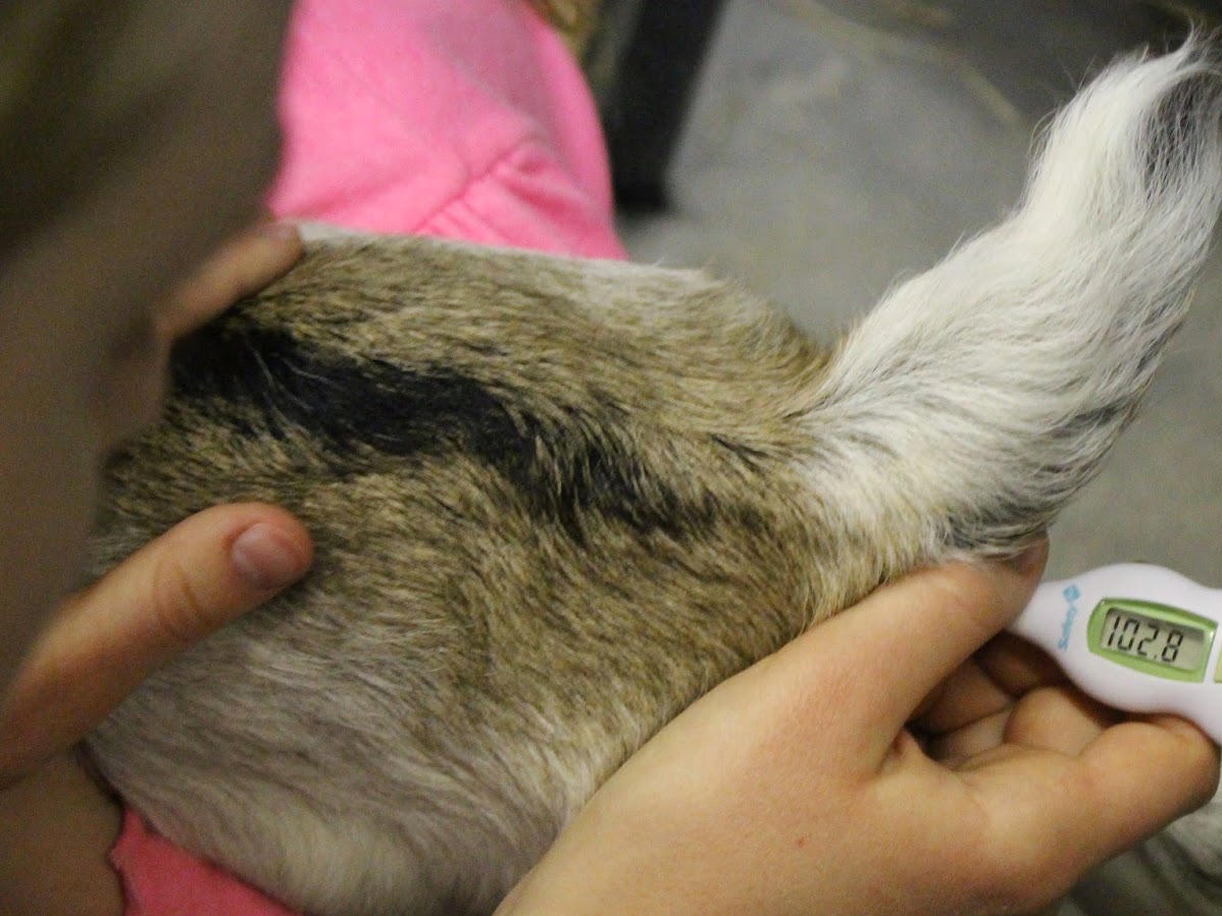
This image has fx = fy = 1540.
<question>Give me a length estimate for the thermometer display screen at (1155, 640). In centimetres, please.</question>
<answer>2.0</answer>
<question>How far off is the thermometer display screen at (1155, 640) from whoever took this picture (centimetres)?</question>
<answer>29.1</answer>
